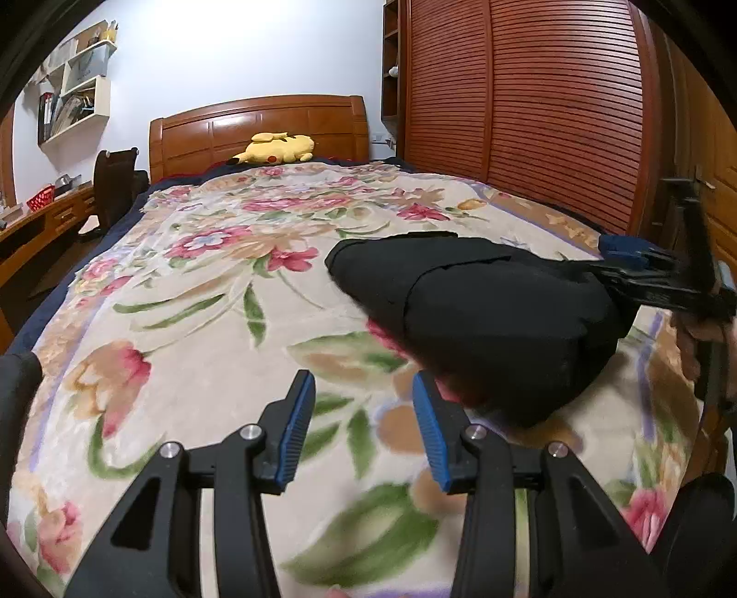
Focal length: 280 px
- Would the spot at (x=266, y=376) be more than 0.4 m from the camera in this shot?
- no
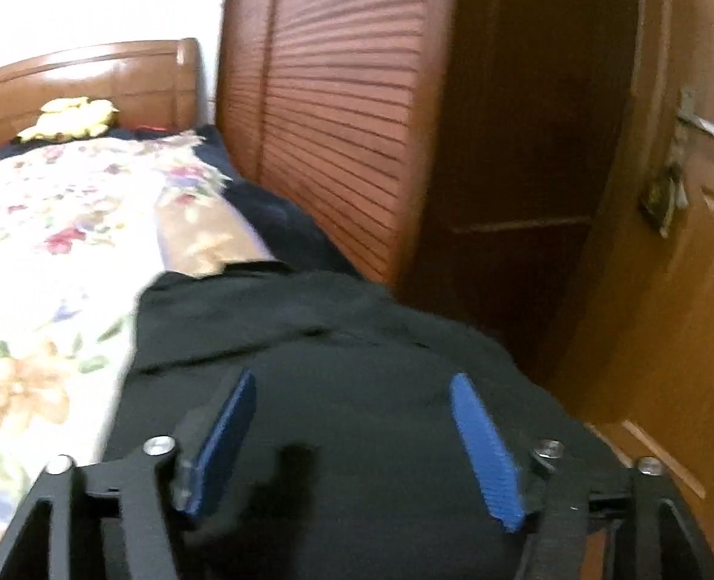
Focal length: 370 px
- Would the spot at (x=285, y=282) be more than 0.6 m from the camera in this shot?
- no
